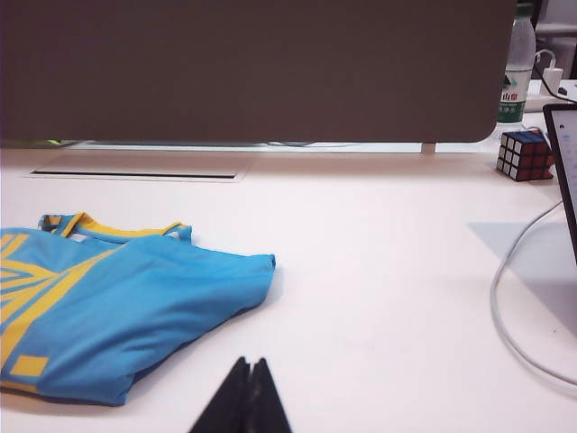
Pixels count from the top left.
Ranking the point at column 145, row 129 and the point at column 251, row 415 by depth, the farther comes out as the point at column 145, row 129.
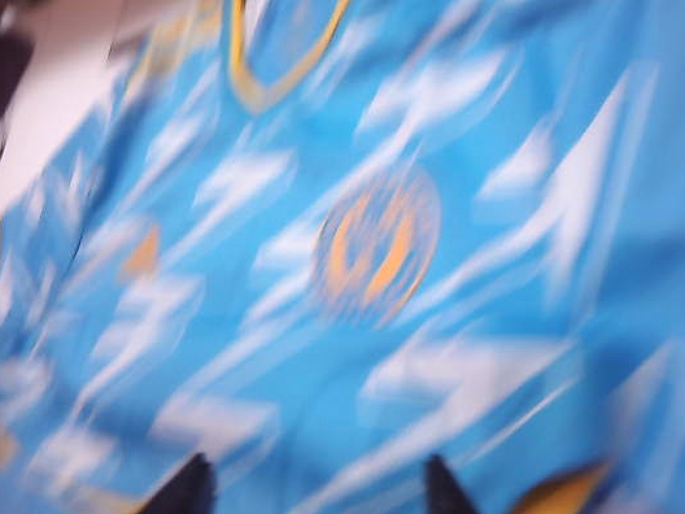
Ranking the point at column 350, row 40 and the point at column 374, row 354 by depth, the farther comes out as the point at column 350, row 40.
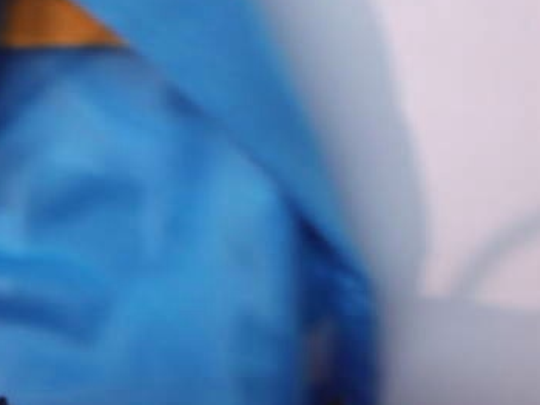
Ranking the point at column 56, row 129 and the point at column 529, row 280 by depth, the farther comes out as the point at column 56, row 129.
